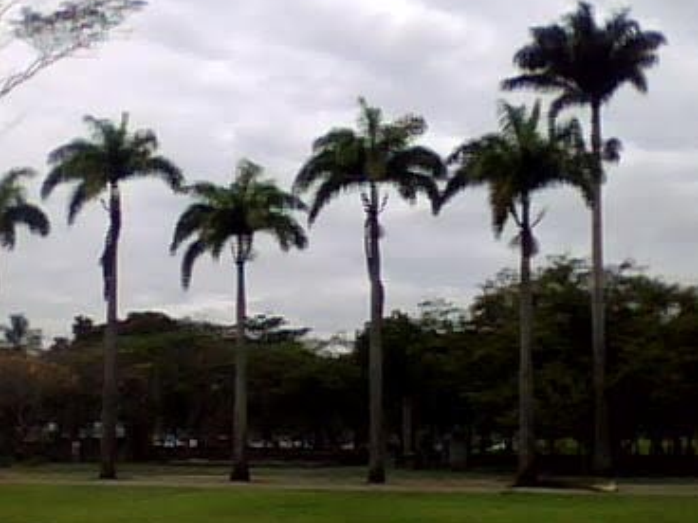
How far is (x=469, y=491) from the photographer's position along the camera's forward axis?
113 ft

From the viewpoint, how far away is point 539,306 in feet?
166

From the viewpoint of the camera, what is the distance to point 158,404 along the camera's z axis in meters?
63.1

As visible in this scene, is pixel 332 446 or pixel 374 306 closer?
pixel 374 306

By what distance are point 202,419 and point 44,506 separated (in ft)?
124

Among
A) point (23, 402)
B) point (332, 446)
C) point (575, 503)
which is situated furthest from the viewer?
point (332, 446)

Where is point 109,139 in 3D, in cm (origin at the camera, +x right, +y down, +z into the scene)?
(-858, -438, 4436)

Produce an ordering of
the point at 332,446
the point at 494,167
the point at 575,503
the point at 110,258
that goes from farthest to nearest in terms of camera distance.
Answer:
1. the point at 332,446
2. the point at 110,258
3. the point at 494,167
4. the point at 575,503

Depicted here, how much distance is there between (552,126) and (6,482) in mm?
20573

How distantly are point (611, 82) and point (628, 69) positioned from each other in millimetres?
804

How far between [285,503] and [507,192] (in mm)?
13014

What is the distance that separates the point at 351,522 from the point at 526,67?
91.3ft

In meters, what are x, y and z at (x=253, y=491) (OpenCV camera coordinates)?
(-2.62, 6.30, 33.96)

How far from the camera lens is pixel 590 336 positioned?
49.6m

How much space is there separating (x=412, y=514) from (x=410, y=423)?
34760mm

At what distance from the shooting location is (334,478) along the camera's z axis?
45.3 metres

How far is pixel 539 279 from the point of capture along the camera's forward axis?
52099 millimetres

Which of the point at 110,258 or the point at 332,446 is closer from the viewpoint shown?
the point at 110,258

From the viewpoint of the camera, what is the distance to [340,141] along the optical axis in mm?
41559

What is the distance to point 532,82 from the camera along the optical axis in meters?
47.6

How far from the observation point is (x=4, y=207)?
46.9 metres

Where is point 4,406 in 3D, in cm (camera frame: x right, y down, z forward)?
(-1677, 707, 6013)
